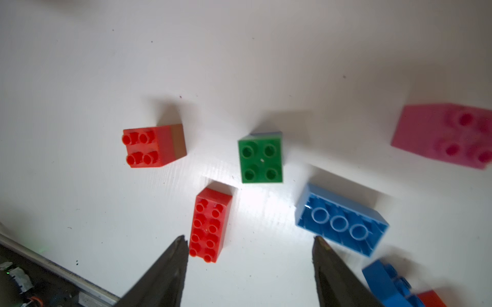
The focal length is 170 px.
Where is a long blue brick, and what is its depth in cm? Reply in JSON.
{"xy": [341, 219], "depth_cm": 13.9}
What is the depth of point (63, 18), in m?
0.167
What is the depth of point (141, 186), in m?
0.187
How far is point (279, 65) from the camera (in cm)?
14.3
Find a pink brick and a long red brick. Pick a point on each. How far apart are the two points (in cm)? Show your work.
Pink brick: at (447, 135), depth: about 10.3 cm
Long red brick: at (210, 225), depth: about 15.9 cm
Gap across the image: about 17.0 cm
Depth gap = 15.9 - 10.3 = 5.6 cm
Distance = sqrt(gap across the image^2 + depth gap^2) = sqrt(17.0^2 + 5.6^2) = 17.9 cm
